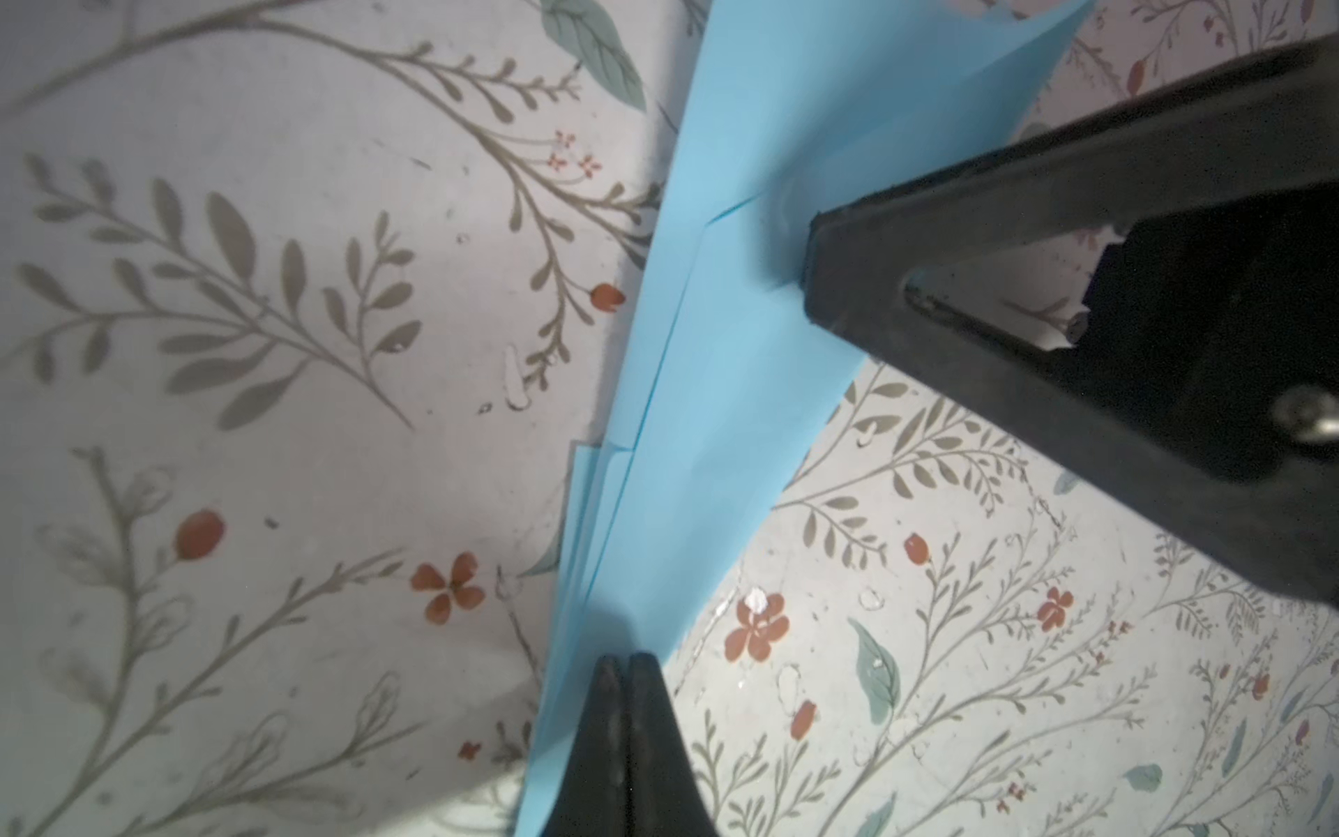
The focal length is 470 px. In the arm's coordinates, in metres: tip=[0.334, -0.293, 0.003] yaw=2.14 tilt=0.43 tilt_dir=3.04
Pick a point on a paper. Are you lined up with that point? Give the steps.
Paper: pixel (844, 97)
Where the gripper would land: (619, 669)
Gap right in the picture ≈ 0.047 m
Gap up in the picture ≈ 0.110 m
Picture right, in the arm's axes = (cos(yaw), sin(yaw)) = (cos(2.14), sin(2.14)) = (-0.539, 0.842)
Picture up, in the arm's axes = (-sin(yaw), cos(yaw)) = (-0.842, -0.539)
Move = gap right * picture right + gap up * picture up = 0.047 * (-0.539, 0.842) + 0.110 * (-0.842, -0.539) = (-0.118, -0.020) m
New position = tip + move = (0.334, -0.293) + (-0.118, -0.020) = (0.216, -0.313) m
Length of the move = sqrt((-0.118)^2 + (-0.020)^2) = 0.120 m
Lined up (within 0.02 m)? 0.120 >= 0.02, so no
